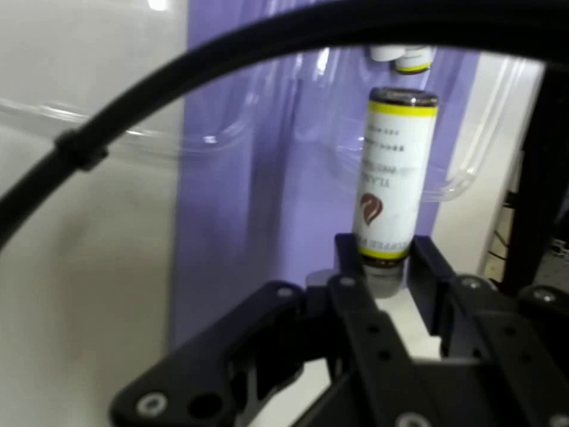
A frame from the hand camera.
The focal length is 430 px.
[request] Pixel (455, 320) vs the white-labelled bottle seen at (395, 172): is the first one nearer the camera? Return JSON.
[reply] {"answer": true}
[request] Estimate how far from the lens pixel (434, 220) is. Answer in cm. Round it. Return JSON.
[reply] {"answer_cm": 41}
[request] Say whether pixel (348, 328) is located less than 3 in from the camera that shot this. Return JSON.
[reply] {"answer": false}
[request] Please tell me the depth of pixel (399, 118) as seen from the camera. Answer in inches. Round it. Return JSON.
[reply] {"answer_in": 6}
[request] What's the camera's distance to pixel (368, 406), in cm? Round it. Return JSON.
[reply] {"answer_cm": 7}
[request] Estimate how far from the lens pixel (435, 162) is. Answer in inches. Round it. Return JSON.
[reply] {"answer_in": 15}
